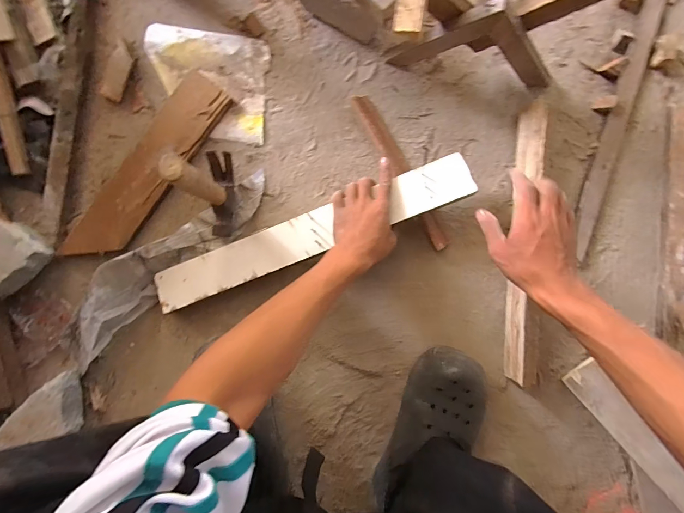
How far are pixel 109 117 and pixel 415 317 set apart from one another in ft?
1.983

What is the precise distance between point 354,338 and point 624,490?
1.574 ft

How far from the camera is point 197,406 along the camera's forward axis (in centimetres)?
25.5

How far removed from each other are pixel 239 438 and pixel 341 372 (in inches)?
12.78

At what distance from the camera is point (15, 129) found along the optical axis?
55.2cm

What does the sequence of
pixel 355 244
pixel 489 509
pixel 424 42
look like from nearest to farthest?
pixel 489 509, pixel 355 244, pixel 424 42

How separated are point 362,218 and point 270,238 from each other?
0.496 feet

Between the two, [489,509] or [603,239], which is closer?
[489,509]

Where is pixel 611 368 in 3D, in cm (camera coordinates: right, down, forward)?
(25.2, 10.5, 32.0)

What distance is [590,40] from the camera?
54.8 centimetres

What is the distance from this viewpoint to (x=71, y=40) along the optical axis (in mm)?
552

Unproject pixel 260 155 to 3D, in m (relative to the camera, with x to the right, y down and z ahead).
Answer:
(-0.135, -0.167, 0.565)

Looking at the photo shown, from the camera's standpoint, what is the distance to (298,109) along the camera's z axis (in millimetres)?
565

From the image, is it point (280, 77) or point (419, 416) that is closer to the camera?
point (419, 416)

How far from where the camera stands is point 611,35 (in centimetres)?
55.5

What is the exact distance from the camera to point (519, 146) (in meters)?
0.541

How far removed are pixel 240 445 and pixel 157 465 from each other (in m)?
0.055

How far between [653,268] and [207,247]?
684 mm

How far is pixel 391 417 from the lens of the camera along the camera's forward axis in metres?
0.551

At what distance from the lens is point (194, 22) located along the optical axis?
22.60 inches

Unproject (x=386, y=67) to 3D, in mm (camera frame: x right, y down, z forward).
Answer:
(74, -310, 562)

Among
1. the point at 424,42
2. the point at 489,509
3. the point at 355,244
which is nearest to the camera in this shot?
the point at 489,509
